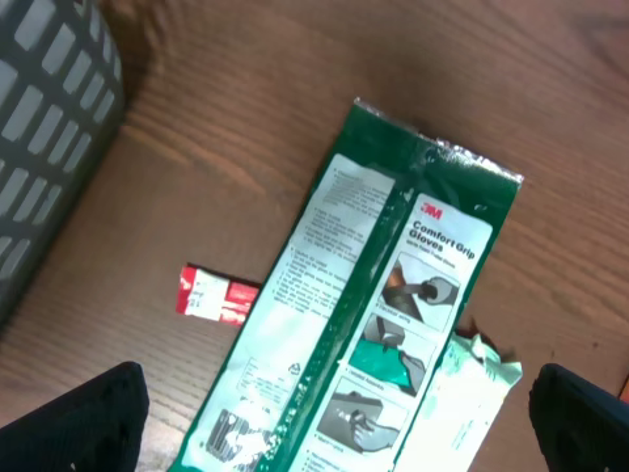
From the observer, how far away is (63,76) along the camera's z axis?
23.2 cm

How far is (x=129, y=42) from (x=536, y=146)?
0.339m

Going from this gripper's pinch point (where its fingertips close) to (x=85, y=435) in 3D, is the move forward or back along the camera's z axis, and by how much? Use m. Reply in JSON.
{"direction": "back", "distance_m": 0.017}

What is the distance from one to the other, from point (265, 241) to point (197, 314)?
0.071 metres

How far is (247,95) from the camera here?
1.103 feet

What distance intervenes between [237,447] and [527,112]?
343 millimetres

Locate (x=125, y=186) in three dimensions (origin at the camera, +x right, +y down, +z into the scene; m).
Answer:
(-0.140, -0.036, 0.321)

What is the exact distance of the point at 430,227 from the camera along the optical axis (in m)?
0.302

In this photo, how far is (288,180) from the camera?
329 millimetres

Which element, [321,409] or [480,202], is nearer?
[321,409]

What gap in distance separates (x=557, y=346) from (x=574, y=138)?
176mm

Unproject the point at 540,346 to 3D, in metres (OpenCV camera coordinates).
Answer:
(0.179, 0.088, 0.326)

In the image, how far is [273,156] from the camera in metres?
0.331

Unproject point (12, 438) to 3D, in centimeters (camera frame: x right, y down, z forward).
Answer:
(-4.5, 3.0, 6.5)

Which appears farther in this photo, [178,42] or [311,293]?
[178,42]

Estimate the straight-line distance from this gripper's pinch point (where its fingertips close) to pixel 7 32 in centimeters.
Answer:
19.6

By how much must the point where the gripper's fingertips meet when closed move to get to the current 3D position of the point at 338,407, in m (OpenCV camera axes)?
(0.013, 0.081, 0.190)

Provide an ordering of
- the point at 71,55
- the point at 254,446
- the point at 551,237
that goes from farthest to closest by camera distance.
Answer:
the point at 551,237
the point at 254,446
the point at 71,55

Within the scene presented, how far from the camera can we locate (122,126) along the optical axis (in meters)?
0.327

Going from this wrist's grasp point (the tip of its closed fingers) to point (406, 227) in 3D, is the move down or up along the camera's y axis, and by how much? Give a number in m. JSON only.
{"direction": "up", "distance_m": 0.040}

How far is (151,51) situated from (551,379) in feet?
1.155

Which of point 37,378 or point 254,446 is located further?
point 37,378

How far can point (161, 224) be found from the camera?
0.319 m

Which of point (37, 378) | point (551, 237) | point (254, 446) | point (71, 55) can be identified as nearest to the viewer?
point (71, 55)

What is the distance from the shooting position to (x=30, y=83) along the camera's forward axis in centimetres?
20.9

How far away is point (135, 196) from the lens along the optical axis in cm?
32.1

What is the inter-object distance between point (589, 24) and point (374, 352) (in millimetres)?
348
